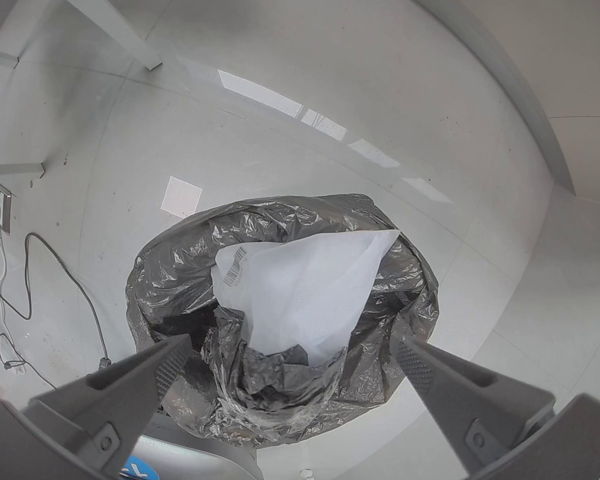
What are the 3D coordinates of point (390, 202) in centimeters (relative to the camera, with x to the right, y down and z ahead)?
(17.6, -7.1, 39.2)

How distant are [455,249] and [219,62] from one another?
25.10 inches

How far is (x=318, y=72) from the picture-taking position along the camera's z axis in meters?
0.304

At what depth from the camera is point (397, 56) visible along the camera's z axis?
0.314 meters

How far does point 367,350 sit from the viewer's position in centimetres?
17.5

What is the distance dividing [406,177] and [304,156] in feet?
0.683

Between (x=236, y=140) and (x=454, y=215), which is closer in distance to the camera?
(x=236, y=140)

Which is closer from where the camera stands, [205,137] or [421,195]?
[205,137]

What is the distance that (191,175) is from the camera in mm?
314

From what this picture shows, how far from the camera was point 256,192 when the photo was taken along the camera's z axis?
34.3cm

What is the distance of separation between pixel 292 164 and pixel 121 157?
0.307 meters

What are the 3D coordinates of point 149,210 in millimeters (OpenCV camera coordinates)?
(-263, -51, 314)

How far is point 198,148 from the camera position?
1.001 ft

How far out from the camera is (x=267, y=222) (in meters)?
0.105

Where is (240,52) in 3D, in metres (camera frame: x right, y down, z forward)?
(-0.095, -0.315, 0.271)

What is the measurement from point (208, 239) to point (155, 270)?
0.134 feet

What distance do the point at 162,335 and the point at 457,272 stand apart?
2.048ft

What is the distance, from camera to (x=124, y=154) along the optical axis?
279 millimetres

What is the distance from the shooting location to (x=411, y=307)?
0.143 meters

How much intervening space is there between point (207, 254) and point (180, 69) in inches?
14.27

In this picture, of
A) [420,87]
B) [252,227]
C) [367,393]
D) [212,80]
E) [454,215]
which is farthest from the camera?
[454,215]

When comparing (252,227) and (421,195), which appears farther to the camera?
(421,195)

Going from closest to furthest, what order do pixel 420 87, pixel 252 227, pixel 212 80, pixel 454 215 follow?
pixel 252 227 → pixel 212 80 → pixel 420 87 → pixel 454 215
